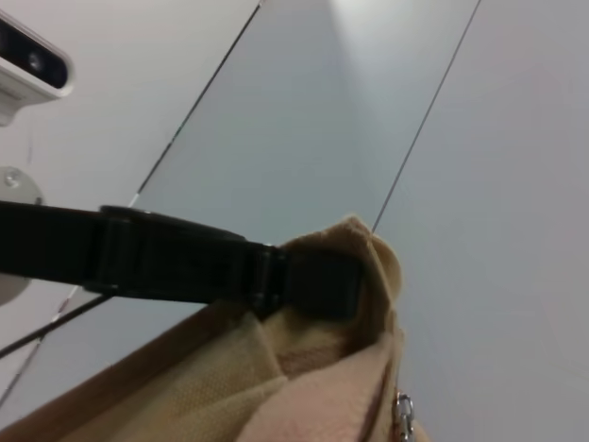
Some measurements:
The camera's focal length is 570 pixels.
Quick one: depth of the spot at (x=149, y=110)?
879 mm or so.
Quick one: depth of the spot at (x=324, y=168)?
725 mm or so.
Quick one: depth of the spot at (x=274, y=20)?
971 mm or so.
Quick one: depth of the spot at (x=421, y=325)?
550 mm or so.
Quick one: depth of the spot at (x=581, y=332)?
482 mm or so.
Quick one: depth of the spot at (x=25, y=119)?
743 mm or so.
